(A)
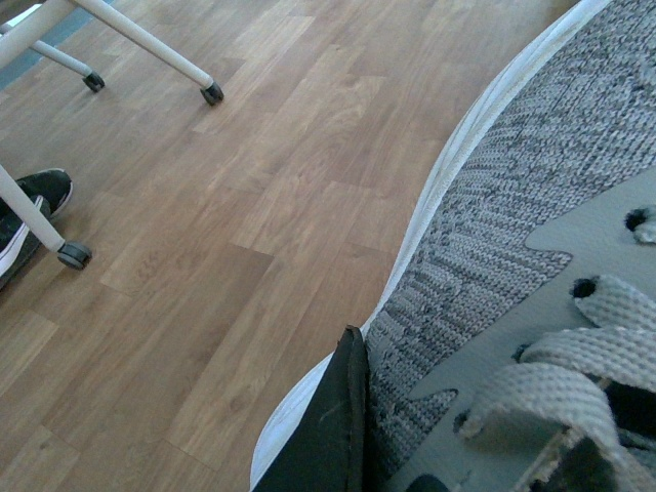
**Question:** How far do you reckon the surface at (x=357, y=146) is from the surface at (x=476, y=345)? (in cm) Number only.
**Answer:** 76.7

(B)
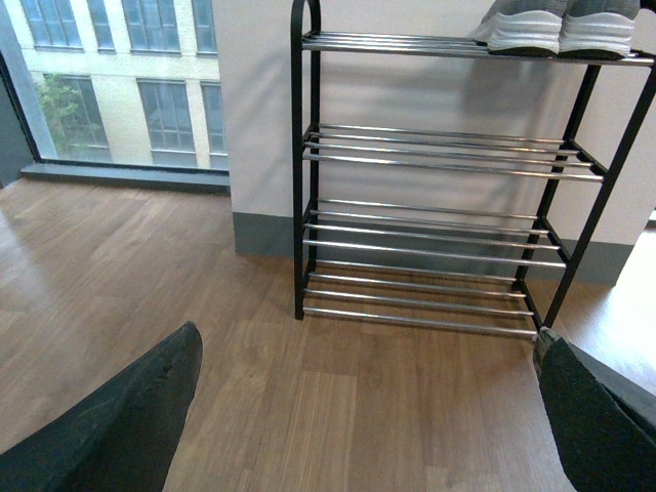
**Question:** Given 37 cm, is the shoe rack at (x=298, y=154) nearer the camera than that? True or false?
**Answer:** false

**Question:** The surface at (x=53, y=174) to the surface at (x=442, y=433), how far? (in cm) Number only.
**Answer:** 150.6

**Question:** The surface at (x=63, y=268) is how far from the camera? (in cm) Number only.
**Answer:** 99.9

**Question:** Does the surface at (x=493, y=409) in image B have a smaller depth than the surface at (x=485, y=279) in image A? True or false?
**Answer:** false

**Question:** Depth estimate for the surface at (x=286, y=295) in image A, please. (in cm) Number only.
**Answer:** 65.4

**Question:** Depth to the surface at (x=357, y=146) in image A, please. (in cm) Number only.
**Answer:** 80.4

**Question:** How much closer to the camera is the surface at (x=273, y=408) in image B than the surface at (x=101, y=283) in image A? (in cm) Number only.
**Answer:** 11.1

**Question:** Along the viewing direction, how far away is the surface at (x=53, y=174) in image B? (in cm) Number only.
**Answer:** 143.5

